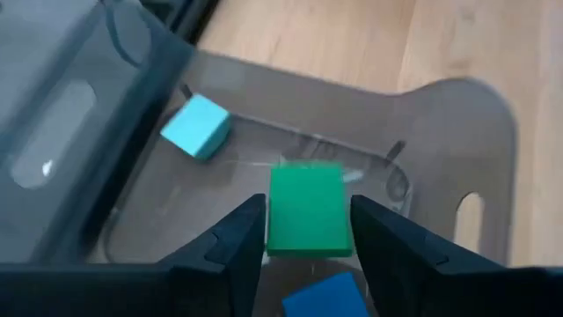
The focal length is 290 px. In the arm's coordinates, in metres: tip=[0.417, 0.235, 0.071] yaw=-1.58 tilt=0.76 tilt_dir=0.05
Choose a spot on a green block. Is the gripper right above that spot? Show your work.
Green block: at (308, 220)
Spot straight below the gripper: (310, 210)
Gap right in the image ≈ -0.001 m
Gap up in the image ≈ -0.005 m
Image right, in the arm's axes = (cos(yaw), sin(yaw)) = (cos(-1.58), sin(-1.58)) = (-0.009, -1.000)
Image up, in the arm's axes = (-sin(yaw), cos(yaw)) = (1.000, -0.009)
Move = gap right * image right + gap up * image up = -0.001 * (-0.009, -1.000) + (-0.005) * (1.000, -0.009) = (-0.005, 0.001) m
New position = tip + move = (0.417, 0.235) + (-0.005, 0.001) = (0.412, 0.236) m
Distance to move = sqrt((-0.005)^2 + 0.001^2) = 0.005 m
Lined up (within 0.02 m)? 0.005 < 0.02, so yes
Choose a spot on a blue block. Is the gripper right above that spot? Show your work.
Blue block: at (196, 130)
Spot straight below the gripper: (310, 210)
Gap right in the image ≈ -0.069 m
Gap up in the image ≈ 0.065 m
Image right, in the arm's axes = (cos(yaw), sin(yaw)) = (cos(-1.58), sin(-1.58)) = (-0.009, -1.000)
Image up, in the arm's axes = (-sin(yaw), cos(yaw)) = (1.000, -0.009)
Move = gap right * image right + gap up * image up = -0.069 * (-0.009, -1.000) + 0.065 * (1.000, -0.009) = (0.066, 0.068) m
New position = tip + move = (0.417, 0.235) + (0.066, 0.068) = (0.483, 0.303) m
Distance to move = sqrt(0.066^2 + 0.068^2) = 0.095 m
Lined up (within 0.02 m)? 0.095 >= 0.02, so no
